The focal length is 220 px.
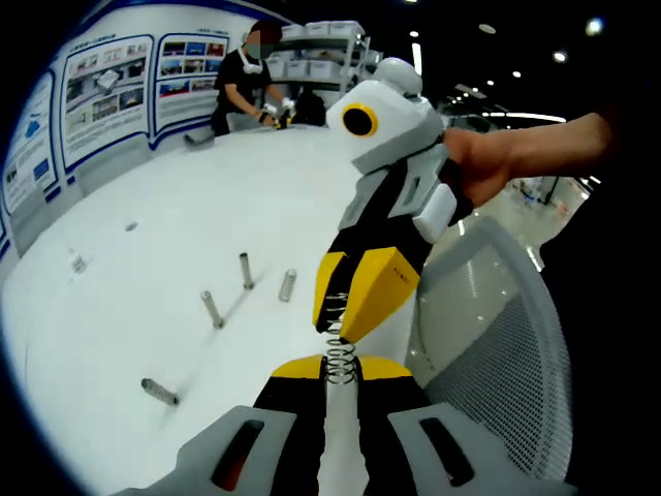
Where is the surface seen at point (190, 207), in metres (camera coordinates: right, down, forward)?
(-0.341, -0.108, 0.428)

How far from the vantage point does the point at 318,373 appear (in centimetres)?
8.5

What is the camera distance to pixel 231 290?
0.28 m

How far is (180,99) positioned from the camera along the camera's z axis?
138.7cm

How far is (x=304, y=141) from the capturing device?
107.3 centimetres

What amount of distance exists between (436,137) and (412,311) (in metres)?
0.24

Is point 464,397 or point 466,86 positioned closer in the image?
point 464,397

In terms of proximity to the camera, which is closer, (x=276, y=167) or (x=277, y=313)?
(x=277, y=313)

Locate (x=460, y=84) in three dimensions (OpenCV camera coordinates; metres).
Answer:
(3.365, -4.545, 3.842)

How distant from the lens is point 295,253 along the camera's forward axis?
0.36 metres

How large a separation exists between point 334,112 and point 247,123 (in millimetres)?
1520

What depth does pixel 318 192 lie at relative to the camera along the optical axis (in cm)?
55.7

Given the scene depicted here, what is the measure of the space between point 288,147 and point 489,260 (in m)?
0.94

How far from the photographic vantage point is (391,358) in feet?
0.79

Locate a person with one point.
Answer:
[242, 89]

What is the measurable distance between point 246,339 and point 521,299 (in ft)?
1.07

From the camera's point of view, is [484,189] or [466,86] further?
[466,86]

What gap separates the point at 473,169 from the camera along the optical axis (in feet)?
0.49
